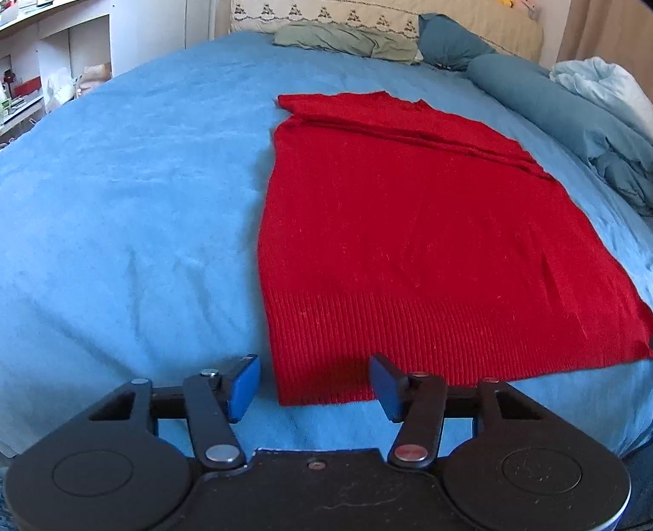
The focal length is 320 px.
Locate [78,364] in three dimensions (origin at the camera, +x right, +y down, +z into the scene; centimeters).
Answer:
(-13.0, 4.9, 12.4)

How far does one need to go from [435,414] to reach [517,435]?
23 mm

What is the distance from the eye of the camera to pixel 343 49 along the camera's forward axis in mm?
1160

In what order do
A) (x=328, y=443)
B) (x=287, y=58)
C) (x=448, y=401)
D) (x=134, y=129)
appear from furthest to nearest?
1. (x=287, y=58)
2. (x=134, y=129)
3. (x=328, y=443)
4. (x=448, y=401)

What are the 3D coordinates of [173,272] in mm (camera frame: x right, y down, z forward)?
(-91, 3, 175)

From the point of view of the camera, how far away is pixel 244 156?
0.961 ft

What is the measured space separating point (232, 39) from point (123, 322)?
146.1 cm

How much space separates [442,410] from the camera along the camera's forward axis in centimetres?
7.6

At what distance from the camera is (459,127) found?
1.557 feet

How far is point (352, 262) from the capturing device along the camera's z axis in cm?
19.3

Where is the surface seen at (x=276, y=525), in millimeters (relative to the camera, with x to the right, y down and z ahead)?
(-8, 42, 39)

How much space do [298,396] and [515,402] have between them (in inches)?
3.58

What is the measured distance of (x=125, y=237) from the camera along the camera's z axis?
0.630 feet

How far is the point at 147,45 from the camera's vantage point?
89.0 centimetres

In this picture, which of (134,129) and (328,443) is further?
(134,129)

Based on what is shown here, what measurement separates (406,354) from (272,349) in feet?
0.216

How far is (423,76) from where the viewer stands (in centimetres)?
95.1

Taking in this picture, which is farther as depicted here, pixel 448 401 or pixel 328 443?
pixel 328 443

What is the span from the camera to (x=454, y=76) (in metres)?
1.149

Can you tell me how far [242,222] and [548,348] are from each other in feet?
0.747

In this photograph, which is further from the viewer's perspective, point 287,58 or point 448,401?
point 287,58

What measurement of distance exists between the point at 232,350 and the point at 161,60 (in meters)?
0.935

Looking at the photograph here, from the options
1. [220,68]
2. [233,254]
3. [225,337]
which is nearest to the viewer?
[225,337]
